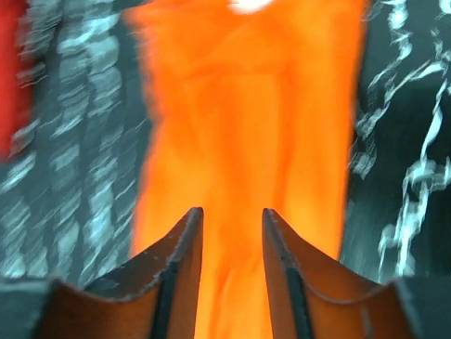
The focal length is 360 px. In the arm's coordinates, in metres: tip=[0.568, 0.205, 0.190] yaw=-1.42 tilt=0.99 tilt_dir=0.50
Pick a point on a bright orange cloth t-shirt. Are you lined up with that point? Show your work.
Bright orange cloth t-shirt: pixel (251, 56)
Where the gripper would land, going straight down: (321, 198)
Offset right in the picture ≈ -0.056 m
Offset up in the picture ≈ 0.119 m
Picture right, in the arm's axes = (cos(yaw), sin(yaw)) = (cos(-1.42), sin(-1.42)) = (0.150, -0.989)
Picture up, in the arm's axes = (-sin(yaw), cos(yaw)) = (0.989, 0.150)
Move = offset right · picture right + offset up · picture up = -0.056 · (0.150, -0.989) + 0.119 · (0.989, 0.150) = (0.109, 0.073) m
New position = tip + move = (0.568, 0.205) + (0.109, 0.073) = (0.677, 0.278) m
Distance to move = √(0.109² + 0.073²) = 0.131 m
Lined up (within 0.02 m)? 0.131 ≥ 0.02, so no
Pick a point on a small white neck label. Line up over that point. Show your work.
Small white neck label: pixel (245, 5)
Where the gripper would land, going straight down: (321, 198)
Offset right in the picture ≈ -0.062 m
Offset up in the picture ≈ 0.165 m
Picture right, in the arm's axes = (cos(yaw), sin(yaw)) = (cos(-1.42), sin(-1.42)) = (0.150, -0.989)
Picture up, in the arm's axes = (-sin(yaw), cos(yaw)) = (0.989, 0.150)
Move = offset right · picture right + offset up · picture up = -0.062 · (0.150, -0.989) + 0.165 · (0.989, 0.150) = (0.154, 0.086) m
New position = tip + move = (0.568, 0.205) + (0.154, 0.086) = (0.722, 0.291) m
Distance to move = √(0.154² + 0.086²) = 0.176 m
Lined up before the move (within 0.02 m)? 0.176 ≥ 0.02, so no
